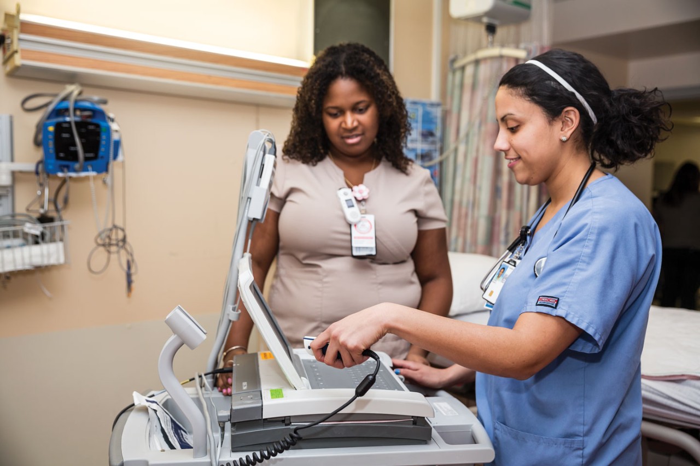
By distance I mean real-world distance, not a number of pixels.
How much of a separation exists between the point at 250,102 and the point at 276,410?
1.92 metres

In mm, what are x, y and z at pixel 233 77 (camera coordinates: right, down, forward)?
(-477, -638, 2318)

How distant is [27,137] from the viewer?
6.65ft

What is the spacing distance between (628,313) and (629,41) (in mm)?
3973

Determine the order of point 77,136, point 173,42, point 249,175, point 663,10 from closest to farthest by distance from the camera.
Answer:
point 249,175 → point 77,136 → point 173,42 → point 663,10

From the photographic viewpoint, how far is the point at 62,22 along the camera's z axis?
2.06 meters

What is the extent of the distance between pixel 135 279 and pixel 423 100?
173 centimetres

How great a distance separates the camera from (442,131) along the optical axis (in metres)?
3.26

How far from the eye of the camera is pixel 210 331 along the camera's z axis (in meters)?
2.51

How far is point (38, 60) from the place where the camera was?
1.87 meters

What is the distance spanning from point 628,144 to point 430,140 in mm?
2055

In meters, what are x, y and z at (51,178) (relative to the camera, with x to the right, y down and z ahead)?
(-1.10, -0.20, 2.08)

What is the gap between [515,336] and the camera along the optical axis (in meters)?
0.88

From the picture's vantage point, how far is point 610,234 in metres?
0.90

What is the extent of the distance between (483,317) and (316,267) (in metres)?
1.08

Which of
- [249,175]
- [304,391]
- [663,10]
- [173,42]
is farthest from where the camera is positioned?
[663,10]

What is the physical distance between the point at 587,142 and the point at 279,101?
5.67ft

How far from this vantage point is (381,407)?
0.91m

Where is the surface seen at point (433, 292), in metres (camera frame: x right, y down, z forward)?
(0.24, 0.17, 1.63)

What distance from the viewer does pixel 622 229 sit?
91 cm

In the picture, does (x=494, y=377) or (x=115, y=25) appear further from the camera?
(x=115, y=25)

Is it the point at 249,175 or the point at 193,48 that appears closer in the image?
the point at 249,175
